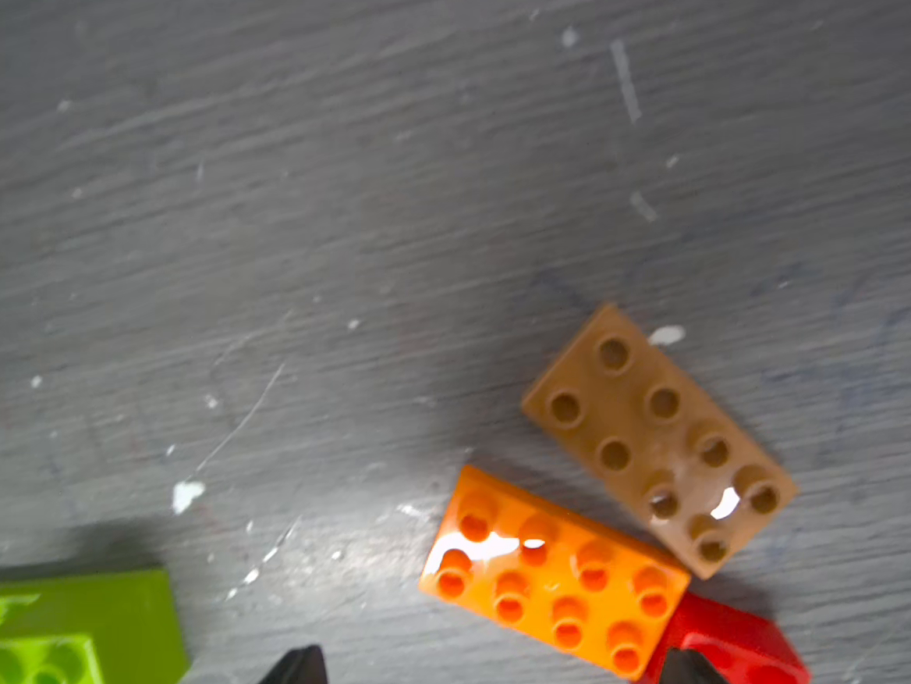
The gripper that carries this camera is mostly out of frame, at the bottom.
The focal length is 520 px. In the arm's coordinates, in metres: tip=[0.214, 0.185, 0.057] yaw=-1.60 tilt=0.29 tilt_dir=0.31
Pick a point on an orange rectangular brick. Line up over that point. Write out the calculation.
Orange rectangular brick: pixel (526, 564)
Going straight down, the gripper lands at: (526, 566)
Error right in the picture ~ 0.000 m
Error up in the picture ~ 0.001 m
Picture right, in the arm's axes = (cos(yaw), sin(yaw)) = (cos(-1.60), sin(-1.60)) = (-0.029, -1.000)
Picture up, in the arm's axes = (-sin(yaw), cos(yaw)) = (1.000, -0.029)
Move = error right * picture right + error up * picture up = 0.000 * (-0.029, -1.000) + 0.001 * (1.000, -0.029) = (0.001, 0.000) m
Target = tip + move = (0.214, 0.185) + (0.001, 0.000) = (0.215, 0.185) m
Distance to move = sqrt(0.001**2 + 0.000**2) = 0.001 m
Lined up to begin with (within 0.02 m)? 0.001 < 0.02, so yes
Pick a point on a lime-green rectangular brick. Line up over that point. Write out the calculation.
Lime-green rectangular brick: pixel (69, 655)
Going straight down, the gripper lands at: (526, 566)
Error right in the picture ~ -0.107 m
Error up in the picture ~ -0.019 m
Picture right, in the arm's axes = (cos(yaw), sin(yaw)) = (cos(-1.60), sin(-1.60)) = (-0.029, -1.000)
Picture up, in the arm's axes = (-sin(yaw), cos(yaw)) = (1.000, -0.029)
Move = error right * picture right + error up * picture up = -0.107 * (-0.029, -1.000) + (-0.019) * (1.000, -0.029) = (-0.016, 0.108) m
Target = tip + move = (0.214, 0.185) + (-0.016, 0.108) = (0.198, 0.293) m
Distance to move = sqrt((-0.016)**2 + 0.108**2) = 0.109 m
Lined up to begin with (within 0.02 m)? 0.109 >= 0.02, so no
